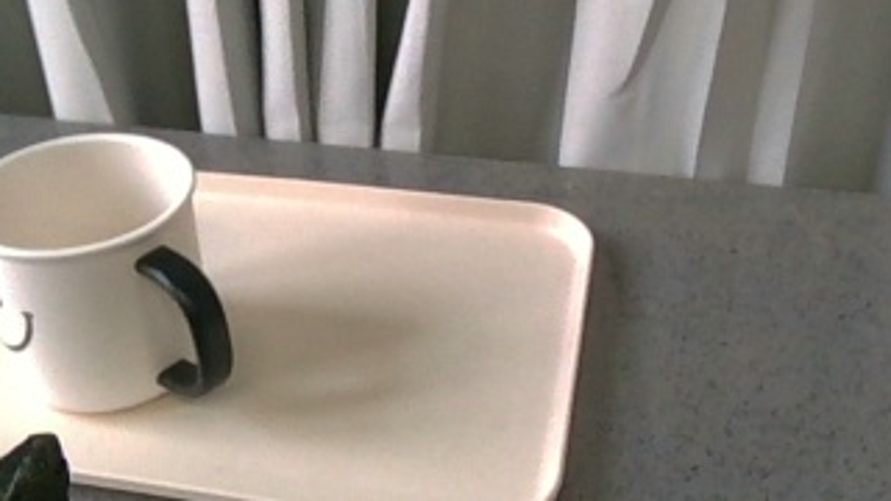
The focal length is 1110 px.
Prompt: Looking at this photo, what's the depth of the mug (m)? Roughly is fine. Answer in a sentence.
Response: It's roughly 0.42 meters from the lens.

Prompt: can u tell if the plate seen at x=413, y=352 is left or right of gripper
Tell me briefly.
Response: Easy: left.

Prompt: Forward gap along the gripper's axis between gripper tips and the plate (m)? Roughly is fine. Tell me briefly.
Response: 0.33 meters ahead.

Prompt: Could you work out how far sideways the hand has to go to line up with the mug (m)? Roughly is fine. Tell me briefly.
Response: Should be 0.14 meters to the left.

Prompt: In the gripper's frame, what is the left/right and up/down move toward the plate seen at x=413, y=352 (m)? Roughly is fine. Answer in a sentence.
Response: It's 0.02 meters to the left and 0.23 meters down in the gripper's frame.

